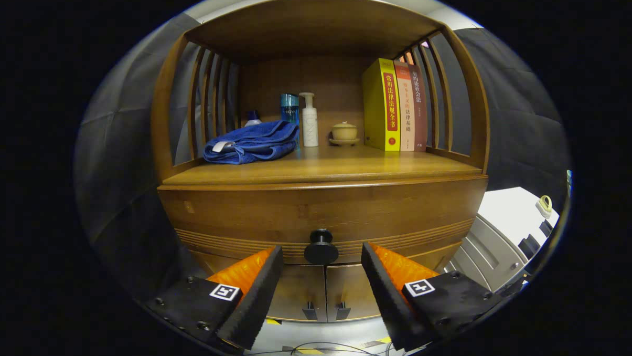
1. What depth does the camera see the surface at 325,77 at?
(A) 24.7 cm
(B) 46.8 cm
(B) 46.8 cm
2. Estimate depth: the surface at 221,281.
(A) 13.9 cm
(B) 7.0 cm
(B) 7.0 cm
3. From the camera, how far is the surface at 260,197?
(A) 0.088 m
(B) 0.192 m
(B) 0.192 m
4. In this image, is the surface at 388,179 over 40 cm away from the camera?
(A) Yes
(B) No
(B) No
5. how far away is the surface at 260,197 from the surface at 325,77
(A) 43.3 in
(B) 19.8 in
(B) 19.8 in
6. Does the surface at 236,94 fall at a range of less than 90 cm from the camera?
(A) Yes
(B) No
(A) Yes
